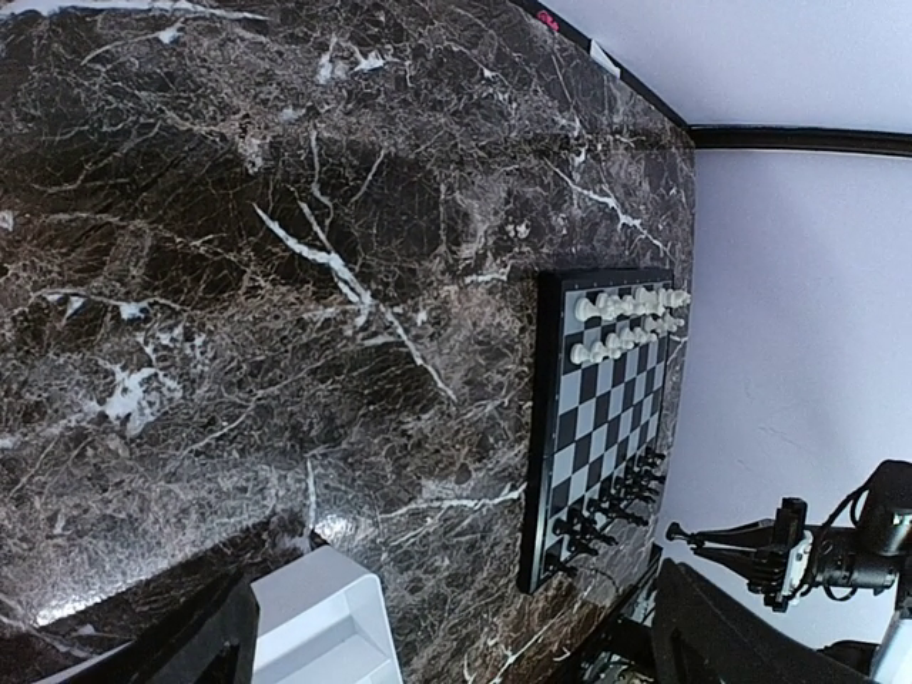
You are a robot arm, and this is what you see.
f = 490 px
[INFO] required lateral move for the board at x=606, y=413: Right.
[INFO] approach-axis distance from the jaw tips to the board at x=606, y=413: 31cm.
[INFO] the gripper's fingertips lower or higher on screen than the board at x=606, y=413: Lower.
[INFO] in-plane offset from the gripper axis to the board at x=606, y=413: 15cm to the right, then 15cm down.
